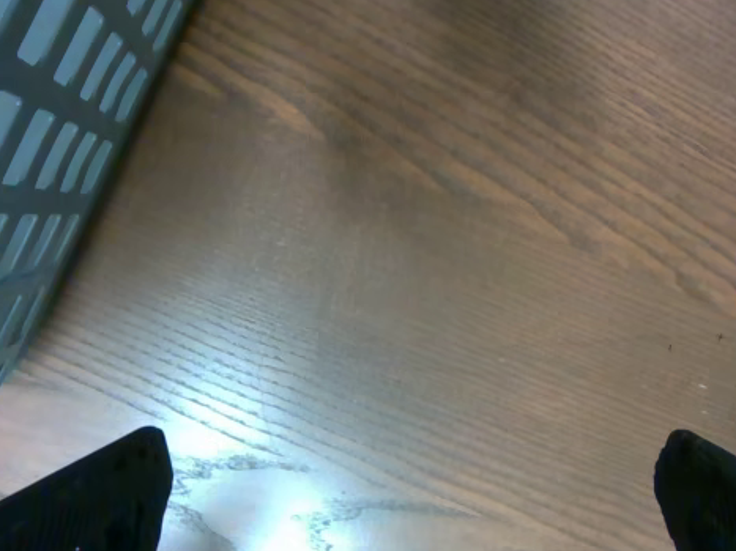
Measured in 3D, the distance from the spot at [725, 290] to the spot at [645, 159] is 10.8 cm.
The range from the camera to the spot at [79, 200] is 25.4 cm.
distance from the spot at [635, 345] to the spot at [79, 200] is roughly 33.1 cm
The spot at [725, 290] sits 32.8 cm from the camera.
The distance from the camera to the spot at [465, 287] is 30.8 cm.
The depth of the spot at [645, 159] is 31.6 cm.
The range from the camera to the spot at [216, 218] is 29.0 cm.
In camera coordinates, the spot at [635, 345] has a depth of 32.2 cm.
